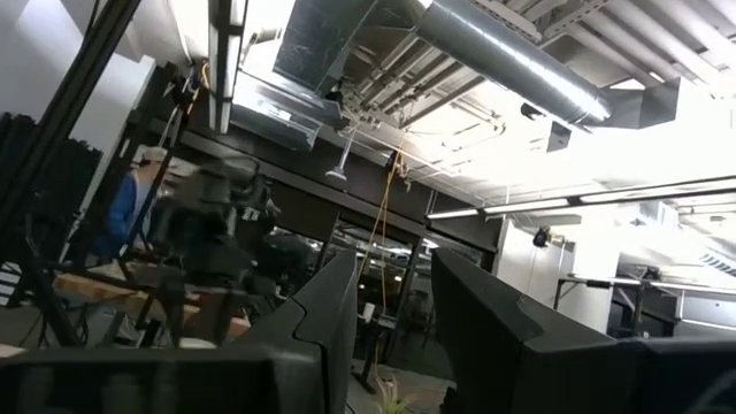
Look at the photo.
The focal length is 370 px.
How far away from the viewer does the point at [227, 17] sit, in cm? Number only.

218.4

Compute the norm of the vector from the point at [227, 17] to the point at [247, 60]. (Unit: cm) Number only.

121.1

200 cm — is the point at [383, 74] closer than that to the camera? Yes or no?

no

